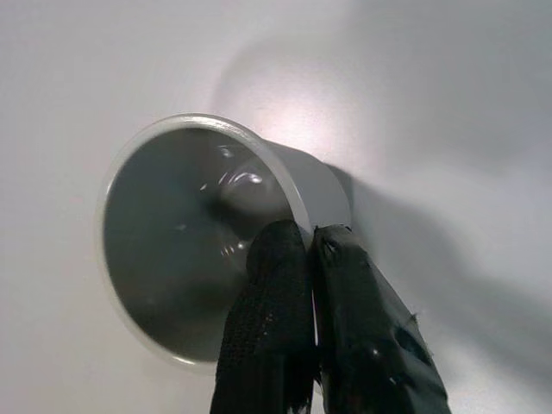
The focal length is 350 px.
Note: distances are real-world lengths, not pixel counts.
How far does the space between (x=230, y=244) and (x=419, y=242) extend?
0.09 meters

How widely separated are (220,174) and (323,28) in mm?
89

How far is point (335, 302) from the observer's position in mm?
64

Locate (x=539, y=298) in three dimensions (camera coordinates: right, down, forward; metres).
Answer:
(0.104, 0.037, 0.140)

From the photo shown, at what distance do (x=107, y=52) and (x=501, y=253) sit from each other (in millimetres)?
256

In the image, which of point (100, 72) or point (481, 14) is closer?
point (481, 14)

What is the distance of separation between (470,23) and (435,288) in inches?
4.48

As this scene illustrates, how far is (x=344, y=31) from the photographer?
16.7cm

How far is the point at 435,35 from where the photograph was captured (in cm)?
15.2

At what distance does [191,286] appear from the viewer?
14.5 cm

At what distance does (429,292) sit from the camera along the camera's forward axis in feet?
0.51

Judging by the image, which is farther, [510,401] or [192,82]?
[192,82]

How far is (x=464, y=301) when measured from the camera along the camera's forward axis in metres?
0.15

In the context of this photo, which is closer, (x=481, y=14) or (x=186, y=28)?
(x=481, y=14)

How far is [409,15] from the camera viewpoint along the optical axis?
0.509 feet

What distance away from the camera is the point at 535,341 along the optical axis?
0.461 ft

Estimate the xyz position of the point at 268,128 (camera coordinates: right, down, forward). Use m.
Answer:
(-0.005, -0.042, 0.187)

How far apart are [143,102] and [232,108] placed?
6.4 centimetres

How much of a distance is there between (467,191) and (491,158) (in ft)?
0.05

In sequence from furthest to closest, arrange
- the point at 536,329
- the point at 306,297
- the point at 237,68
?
the point at 237,68, the point at 536,329, the point at 306,297

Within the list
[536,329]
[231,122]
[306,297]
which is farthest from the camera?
[536,329]

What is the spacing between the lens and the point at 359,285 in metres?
0.07

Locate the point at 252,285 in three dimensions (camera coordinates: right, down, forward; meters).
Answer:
(-0.005, 0.016, 0.071)
